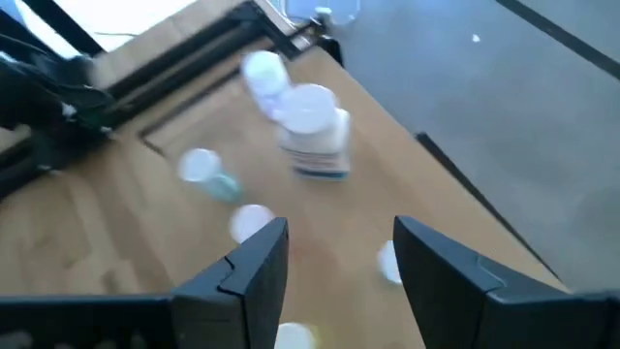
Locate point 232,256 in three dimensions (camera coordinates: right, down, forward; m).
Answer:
(-0.020, 0.019, 0.074)

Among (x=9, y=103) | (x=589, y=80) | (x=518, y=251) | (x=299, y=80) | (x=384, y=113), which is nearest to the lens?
(x=518, y=251)

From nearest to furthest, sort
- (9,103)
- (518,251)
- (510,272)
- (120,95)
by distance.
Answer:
(510,272) → (518,251) → (9,103) → (120,95)

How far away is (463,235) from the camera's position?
24.2cm

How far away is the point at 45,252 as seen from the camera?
17.56 inches

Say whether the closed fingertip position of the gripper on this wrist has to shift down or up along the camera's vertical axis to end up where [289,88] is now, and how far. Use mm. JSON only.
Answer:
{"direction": "up", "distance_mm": 94}

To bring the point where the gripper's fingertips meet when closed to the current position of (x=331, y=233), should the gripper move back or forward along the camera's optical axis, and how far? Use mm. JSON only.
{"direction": "forward", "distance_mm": 145}

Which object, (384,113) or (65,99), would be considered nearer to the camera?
(384,113)

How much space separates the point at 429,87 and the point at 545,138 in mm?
504

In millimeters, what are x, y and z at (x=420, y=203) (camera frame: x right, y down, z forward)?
(85, 23, 255)

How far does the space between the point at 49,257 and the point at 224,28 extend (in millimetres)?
447

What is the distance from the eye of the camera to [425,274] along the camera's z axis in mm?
82

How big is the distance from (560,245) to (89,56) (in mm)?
1458

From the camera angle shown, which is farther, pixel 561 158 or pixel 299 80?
pixel 561 158

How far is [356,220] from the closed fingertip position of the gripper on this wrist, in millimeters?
150

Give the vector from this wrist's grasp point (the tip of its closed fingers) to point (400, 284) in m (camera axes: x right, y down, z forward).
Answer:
(0.053, 0.064, 0.124)

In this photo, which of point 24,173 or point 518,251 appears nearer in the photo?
point 518,251

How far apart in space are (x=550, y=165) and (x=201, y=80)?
4.256 ft

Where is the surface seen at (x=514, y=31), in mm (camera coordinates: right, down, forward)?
(933, -671, 1455)

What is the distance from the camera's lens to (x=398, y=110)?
4.529ft

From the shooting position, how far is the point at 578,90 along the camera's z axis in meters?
1.31

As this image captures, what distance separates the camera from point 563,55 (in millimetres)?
1376

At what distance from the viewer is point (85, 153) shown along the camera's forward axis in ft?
1.65

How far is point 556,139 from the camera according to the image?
4.059 ft

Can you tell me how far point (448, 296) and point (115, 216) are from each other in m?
0.50

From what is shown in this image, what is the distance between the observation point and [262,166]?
28.4cm

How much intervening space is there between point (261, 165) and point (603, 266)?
1316 mm
